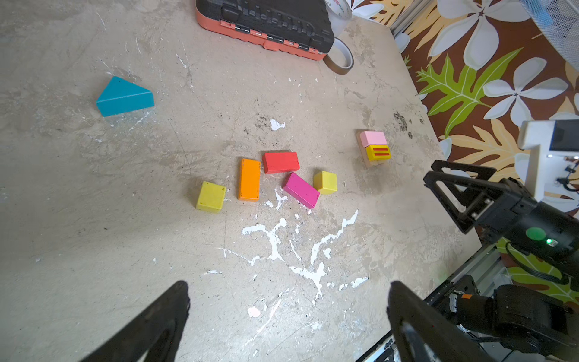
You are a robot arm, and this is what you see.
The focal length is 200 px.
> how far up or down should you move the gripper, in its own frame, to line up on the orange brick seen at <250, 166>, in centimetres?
The gripper should go 3.5 centimetres down.
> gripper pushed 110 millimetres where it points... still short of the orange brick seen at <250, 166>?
Yes
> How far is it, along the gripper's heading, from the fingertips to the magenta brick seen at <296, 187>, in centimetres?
I'd say 22.9 centimetres.
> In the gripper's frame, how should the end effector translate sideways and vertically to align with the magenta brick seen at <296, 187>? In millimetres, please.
Move 17 millimetres right and 73 millimetres down.
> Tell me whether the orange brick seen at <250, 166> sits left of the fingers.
Yes
